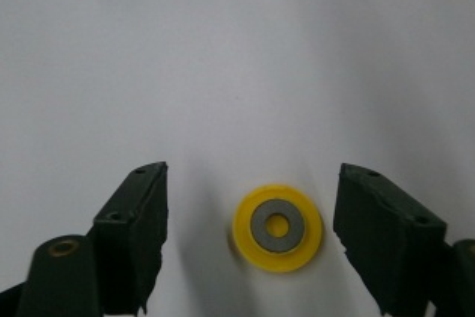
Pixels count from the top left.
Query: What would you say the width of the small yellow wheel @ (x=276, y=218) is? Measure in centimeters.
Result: approximately 2.9cm
